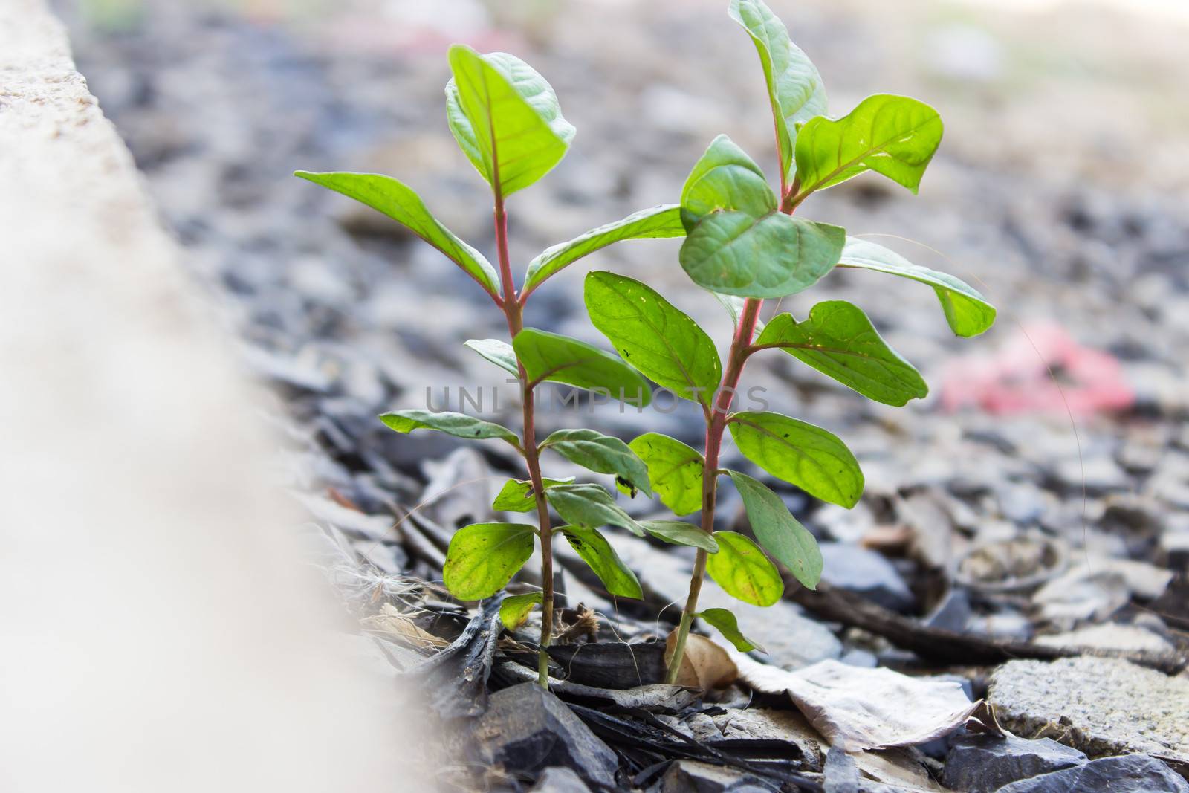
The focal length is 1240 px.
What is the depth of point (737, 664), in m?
0.348
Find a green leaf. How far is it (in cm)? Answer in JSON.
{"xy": [408, 216], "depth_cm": 27.2}
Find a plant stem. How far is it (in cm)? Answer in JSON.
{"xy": [530, 454], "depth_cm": 28.3}
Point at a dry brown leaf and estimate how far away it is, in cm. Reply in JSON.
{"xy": [866, 703], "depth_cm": 34.1}
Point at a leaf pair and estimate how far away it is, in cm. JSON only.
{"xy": [502, 158], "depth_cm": 26.1}
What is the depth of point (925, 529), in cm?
49.6
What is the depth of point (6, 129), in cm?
30.9
